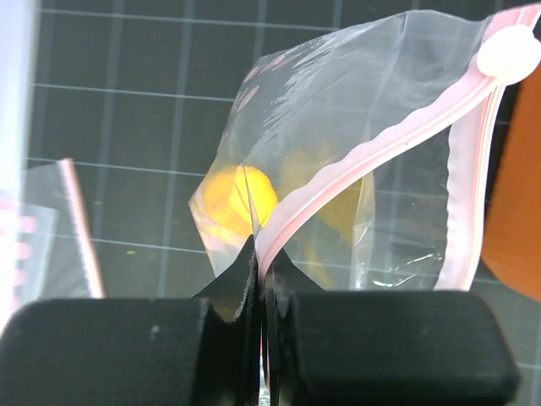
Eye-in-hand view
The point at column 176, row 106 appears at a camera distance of 46 centimetres.
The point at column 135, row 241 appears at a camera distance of 47 centimetres.
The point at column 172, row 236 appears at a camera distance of 47 centimetres.
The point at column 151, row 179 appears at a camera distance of 47 centimetres.
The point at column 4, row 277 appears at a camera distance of 48 centimetres.
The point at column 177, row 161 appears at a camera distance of 46 centimetres.
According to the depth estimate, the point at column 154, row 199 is 47 centimetres from the camera.
